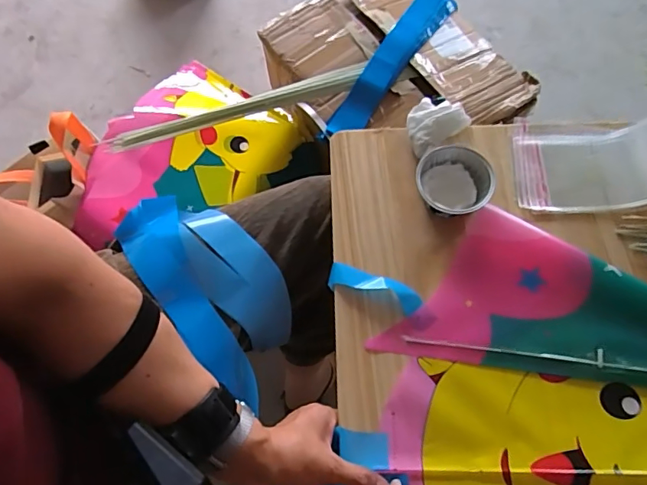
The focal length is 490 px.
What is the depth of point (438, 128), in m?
0.552
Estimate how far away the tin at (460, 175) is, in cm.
53.9
